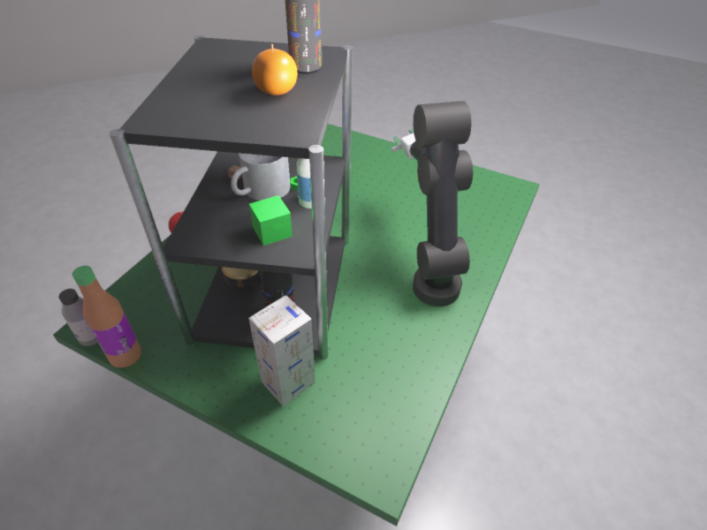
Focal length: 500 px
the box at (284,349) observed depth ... 79 centimetres
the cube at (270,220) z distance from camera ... 81 centimetres
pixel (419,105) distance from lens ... 92 centimetres
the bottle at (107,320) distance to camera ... 86 centimetres
